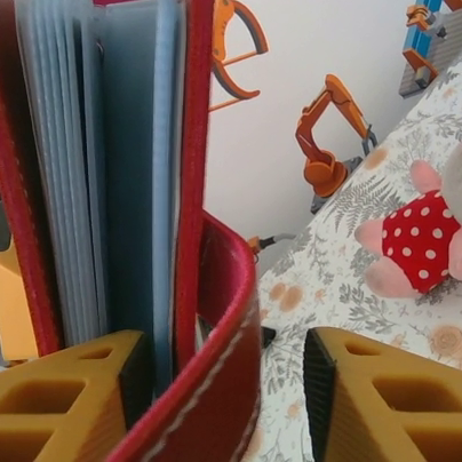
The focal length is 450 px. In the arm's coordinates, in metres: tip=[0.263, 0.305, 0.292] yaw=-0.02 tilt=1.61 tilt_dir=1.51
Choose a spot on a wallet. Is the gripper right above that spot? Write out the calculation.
Wallet: at (202, 419)
Going straight down, the gripper lands at: (228, 350)
Offset right in the image: about 0.004 m
Offset up in the image: about -0.024 m
Image right, in the arm's axes = (cos(yaw), sin(yaw)) = (cos(-0.02), sin(-0.02)) = (1.000, -0.020)
Image up, in the arm's axes = (-sin(yaw), cos(yaw)) = (0.020, 1.000)
Move = offset right * image right + offset up * image up = 0.004 * (1.000, -0.020) + (-0.024) * (0.020, 1.000) = (0.004, -0.024) m
New position = tip + move = (0.263, 0.305) + (0.004, -0.024) = (0.267, 0.281) m
Length of the move = sqrt(0.004^2 + (-0.024)^2) = 0.024 m
Lined up (within 0.02 m)? 0.024 >= 0.02, so no
